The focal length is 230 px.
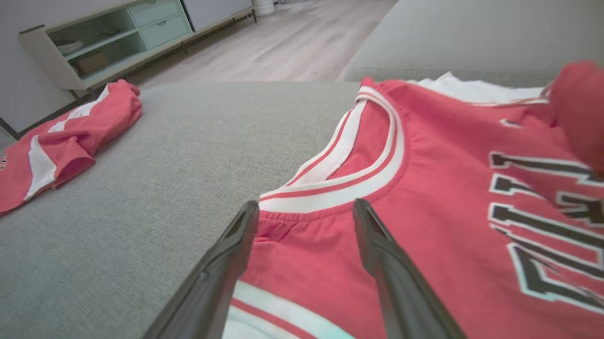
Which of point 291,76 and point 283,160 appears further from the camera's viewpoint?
point 291,76

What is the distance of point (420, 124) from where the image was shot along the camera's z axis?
0.613ft

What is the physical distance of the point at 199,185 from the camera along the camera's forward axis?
0.658 feet

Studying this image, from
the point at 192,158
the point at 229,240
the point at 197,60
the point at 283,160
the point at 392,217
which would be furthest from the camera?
the point at 197,60

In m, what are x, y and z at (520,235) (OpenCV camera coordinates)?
(0.113, 0.025, 0.116)

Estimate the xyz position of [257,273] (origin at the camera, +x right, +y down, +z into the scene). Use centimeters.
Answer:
(-2.4, 4.6, 12.7)

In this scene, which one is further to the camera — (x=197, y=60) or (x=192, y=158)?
(x=197, y=60)

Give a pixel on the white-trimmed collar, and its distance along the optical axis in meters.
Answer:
[348, 165], 0.177 meters

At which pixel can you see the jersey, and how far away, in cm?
[448,188], 14.3 cm

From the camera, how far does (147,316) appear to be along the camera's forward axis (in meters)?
0.136

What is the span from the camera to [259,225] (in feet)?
0.479

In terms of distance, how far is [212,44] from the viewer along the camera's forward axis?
7.281ft

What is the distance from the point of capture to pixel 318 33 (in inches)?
73.34

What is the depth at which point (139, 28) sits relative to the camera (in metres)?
1.597

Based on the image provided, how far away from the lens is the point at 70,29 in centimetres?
140.6

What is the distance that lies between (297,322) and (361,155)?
0.124m

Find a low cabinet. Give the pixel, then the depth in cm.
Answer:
(109, 38), 150.5 cm

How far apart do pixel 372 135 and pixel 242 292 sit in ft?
0.481

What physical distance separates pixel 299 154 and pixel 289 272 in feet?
0.357

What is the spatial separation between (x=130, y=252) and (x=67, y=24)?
199.6cm
